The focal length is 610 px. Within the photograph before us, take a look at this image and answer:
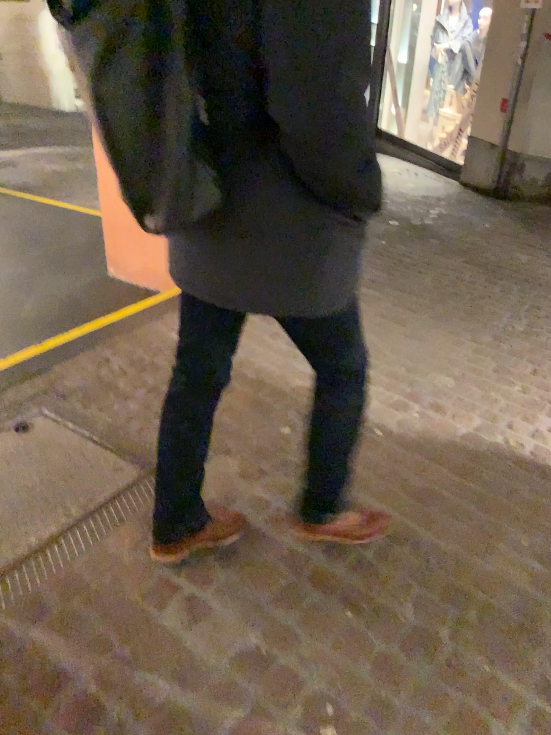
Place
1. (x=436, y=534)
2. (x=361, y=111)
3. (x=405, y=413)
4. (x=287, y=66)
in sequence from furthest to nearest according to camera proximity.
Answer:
(x=405, y=413)
(x=436, y=534)
(x=361, y=111)
(x=287, y=66)

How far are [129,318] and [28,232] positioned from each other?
194 cm

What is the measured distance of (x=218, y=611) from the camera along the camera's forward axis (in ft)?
4.97

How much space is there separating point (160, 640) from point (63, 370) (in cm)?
137

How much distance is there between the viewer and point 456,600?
161 centimetres

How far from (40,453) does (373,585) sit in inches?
45.4

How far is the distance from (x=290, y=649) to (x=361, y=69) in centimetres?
124

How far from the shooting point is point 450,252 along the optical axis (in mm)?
4363

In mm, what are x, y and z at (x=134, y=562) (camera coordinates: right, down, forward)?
(-376, 547, 1638)

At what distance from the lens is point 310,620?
1.52 m

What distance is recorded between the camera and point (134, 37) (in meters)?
0.94

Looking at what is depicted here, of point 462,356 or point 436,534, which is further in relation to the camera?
point 462,356

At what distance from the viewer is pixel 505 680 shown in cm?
142

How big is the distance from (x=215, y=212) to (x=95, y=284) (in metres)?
2.69

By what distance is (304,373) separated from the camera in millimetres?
2305

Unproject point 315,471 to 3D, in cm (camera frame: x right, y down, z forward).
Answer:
(11, 30, 165)

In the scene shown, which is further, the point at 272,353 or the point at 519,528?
the point at 272,353

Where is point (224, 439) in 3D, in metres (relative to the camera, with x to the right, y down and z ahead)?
(-0.18, 0.29, 2.17)

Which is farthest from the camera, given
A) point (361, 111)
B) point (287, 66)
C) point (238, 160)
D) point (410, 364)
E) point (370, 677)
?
point (410, 364)

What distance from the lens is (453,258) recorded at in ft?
14.0

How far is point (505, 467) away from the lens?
2.15 metres

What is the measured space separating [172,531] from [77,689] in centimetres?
42

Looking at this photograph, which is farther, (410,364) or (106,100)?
(410,364)
